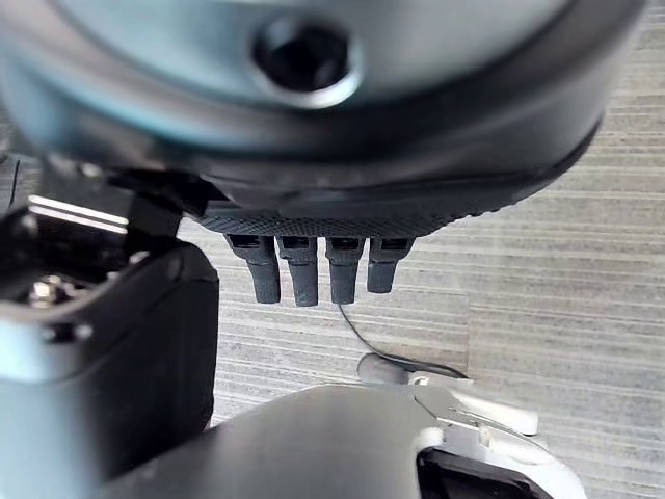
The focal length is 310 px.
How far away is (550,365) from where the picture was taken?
550mm

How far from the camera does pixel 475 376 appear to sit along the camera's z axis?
59.1cm

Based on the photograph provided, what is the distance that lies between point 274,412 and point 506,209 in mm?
606

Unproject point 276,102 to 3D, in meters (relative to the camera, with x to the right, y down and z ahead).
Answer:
(-0.009, -0.026, 0.052)

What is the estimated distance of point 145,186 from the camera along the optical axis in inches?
2.37

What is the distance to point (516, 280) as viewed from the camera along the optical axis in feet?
1.85

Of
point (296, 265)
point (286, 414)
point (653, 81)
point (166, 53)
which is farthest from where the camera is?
point (653, 81)

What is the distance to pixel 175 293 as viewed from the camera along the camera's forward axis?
6.5 centimetres

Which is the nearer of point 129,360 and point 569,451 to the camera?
point 129,360

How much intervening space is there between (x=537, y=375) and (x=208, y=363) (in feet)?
2.12

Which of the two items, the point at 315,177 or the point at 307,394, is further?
the point at 307,394

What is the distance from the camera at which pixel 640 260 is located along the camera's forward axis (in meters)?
0.51

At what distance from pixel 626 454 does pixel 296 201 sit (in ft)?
2.46

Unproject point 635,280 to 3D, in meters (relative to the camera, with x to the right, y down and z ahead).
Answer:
(0.494, 0.031, 0.510)

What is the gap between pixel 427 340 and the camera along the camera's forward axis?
619mm

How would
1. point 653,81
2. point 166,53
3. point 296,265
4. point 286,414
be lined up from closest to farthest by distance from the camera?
point 166,53
point 286,414
point 296,265
point 653,81

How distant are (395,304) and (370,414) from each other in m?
0.57

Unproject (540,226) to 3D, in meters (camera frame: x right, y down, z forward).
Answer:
(0.366, -0.061, 0.553)

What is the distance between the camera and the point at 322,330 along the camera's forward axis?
2.293 ft

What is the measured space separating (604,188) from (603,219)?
2.07 inches

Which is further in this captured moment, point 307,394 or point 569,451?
point 569,451

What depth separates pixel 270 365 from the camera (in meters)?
0.74

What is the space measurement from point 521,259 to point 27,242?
63.9 cm
